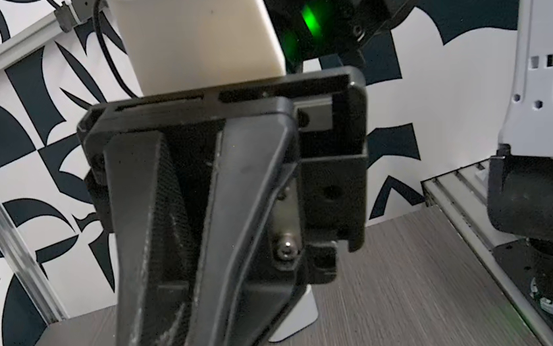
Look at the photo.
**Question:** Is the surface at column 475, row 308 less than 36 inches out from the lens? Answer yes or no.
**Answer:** yes

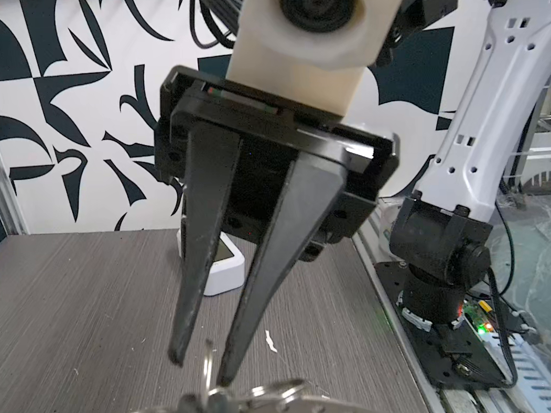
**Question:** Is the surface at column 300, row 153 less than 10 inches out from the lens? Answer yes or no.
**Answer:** yes

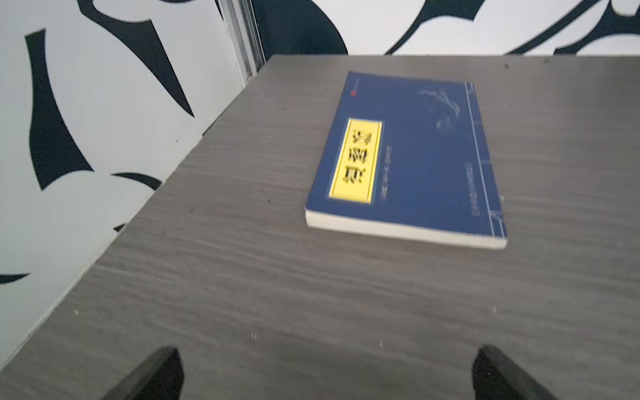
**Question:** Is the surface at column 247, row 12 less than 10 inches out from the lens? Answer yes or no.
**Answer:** no

